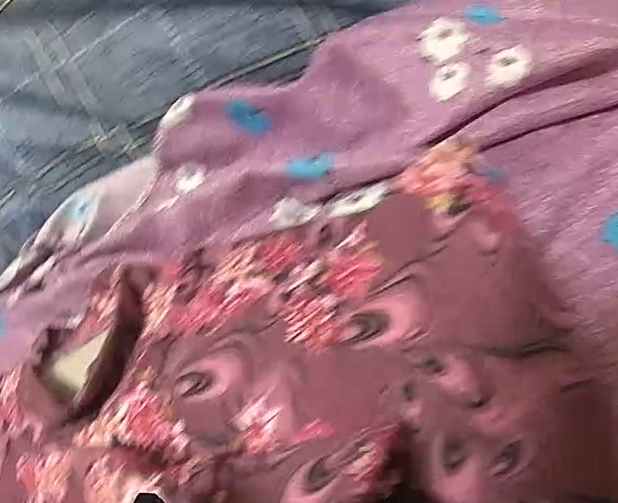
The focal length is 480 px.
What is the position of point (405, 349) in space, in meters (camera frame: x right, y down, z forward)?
(0.028, 0.027, 0.134)

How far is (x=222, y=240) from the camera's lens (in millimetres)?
236

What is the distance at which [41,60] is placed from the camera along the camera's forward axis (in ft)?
0.92

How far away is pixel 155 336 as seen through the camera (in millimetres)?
203

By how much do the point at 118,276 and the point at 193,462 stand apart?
0.12 metres

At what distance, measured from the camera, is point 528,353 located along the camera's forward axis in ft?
0.37

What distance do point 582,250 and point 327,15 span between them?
20.3 cm

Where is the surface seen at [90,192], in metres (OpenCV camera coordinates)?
(-0.136, -0.043, 0.285)

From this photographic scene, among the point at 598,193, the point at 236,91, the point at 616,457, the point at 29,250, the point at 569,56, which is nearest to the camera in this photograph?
the point at 616,457

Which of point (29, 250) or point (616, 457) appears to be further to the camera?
point (29, 250)

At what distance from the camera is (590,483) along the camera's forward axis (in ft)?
0.30

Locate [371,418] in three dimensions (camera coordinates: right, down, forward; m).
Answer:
(0.018, 0.045, 0.126)

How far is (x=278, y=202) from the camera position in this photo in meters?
0.23

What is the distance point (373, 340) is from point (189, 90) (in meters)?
0.22

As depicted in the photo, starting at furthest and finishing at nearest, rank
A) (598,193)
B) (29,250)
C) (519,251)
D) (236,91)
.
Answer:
(29,250)
(236,91)
(598,193)
(519,251)

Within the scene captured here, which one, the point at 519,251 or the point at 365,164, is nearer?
the point at 519,251

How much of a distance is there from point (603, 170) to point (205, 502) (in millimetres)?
182

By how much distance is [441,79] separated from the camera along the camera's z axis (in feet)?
0.69

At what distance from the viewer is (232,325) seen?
0.18 m

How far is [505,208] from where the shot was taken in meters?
0.14

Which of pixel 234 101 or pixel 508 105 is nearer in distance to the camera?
pixel 508 105

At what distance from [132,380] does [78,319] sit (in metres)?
0.10

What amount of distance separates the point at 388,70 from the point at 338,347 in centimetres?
14.4
